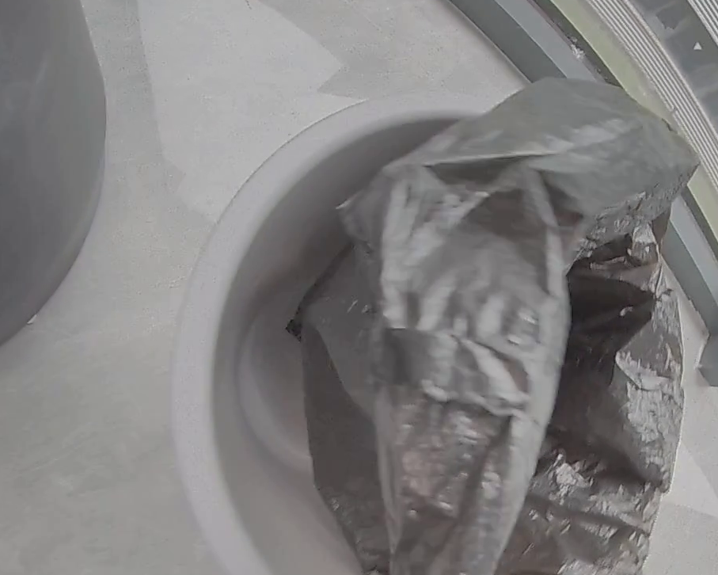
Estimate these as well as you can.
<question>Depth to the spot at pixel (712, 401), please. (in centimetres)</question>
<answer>about 54.8 centimetres</answer>
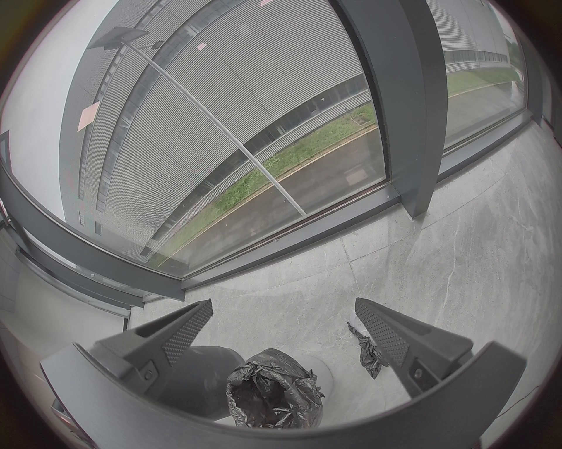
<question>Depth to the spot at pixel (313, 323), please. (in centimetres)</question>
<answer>about 46.1 centimetres</answer>
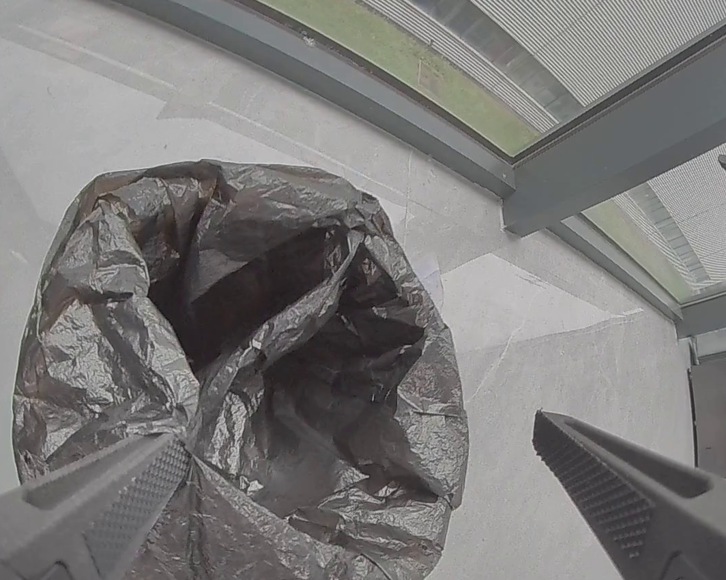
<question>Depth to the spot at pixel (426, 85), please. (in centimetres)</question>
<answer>about 58.2 centimetres</answer>
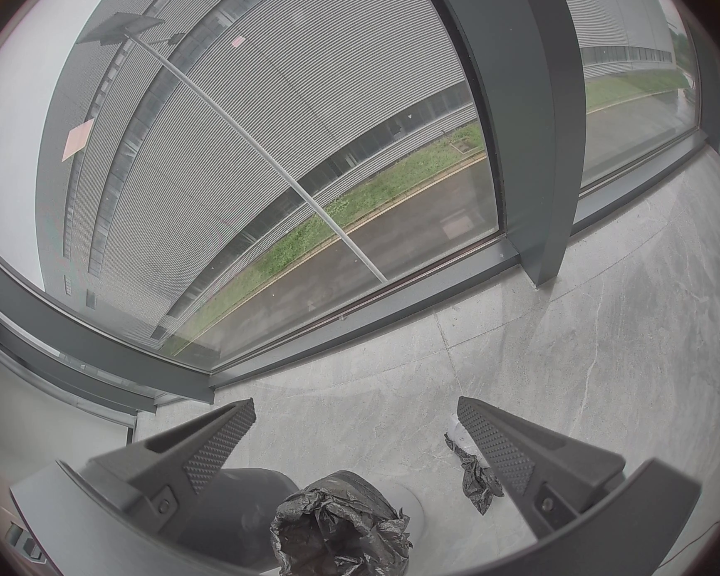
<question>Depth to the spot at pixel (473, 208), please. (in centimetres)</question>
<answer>about 44.1 centimetres</answer>
